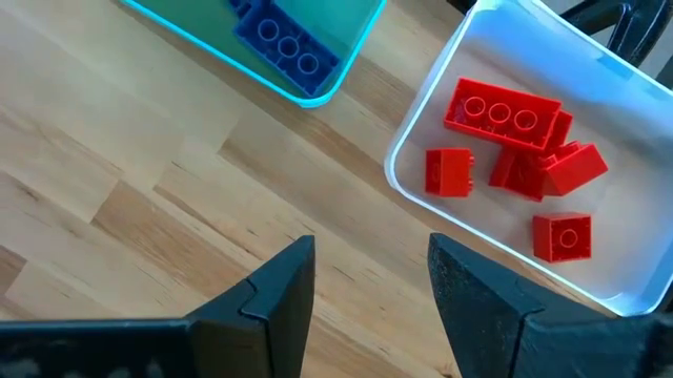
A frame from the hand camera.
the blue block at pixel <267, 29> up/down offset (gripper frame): 3.0 inches up
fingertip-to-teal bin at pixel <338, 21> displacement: 0.6 inches left, 3.3 inches up and 6.8 inches forward
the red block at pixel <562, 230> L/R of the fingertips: Right
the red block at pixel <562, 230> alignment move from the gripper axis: 5.9 inches right and 2.3 inches down
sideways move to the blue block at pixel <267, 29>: 2.3 inches left
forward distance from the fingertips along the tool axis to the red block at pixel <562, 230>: 4.9 inches
